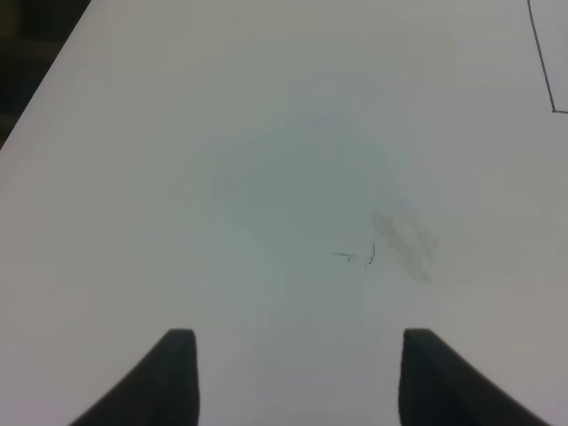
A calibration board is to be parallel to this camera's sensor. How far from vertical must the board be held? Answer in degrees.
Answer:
57 deg.
